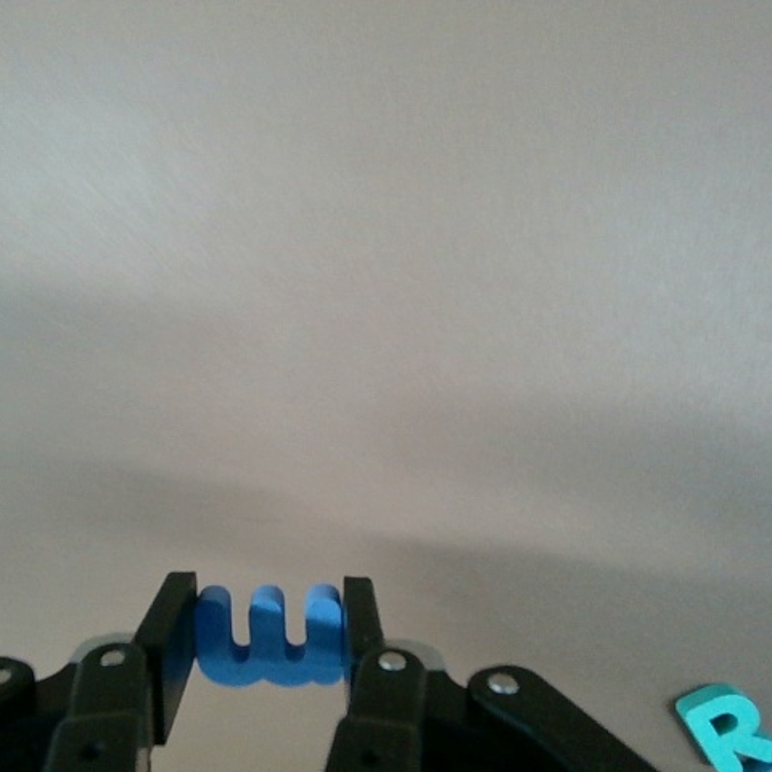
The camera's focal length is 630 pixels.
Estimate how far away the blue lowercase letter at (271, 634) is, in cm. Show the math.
Physical size ~ 2.4 cm
Endpoints: (270, 584), (273, 682)
Size in the image = sqrt((273 - 270)**2 + (682 - 584)**2) = 98 px
Distance = focal length * physical size / size in the image = 630 * 2.4 / 98 = 15.4 cm
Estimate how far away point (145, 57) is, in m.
0.241
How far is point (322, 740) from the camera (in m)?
0.274
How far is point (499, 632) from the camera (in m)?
0.257
